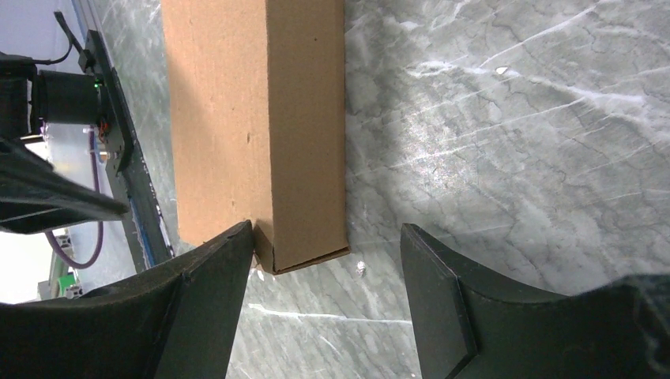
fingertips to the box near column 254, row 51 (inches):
3
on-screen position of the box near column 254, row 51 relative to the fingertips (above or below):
above
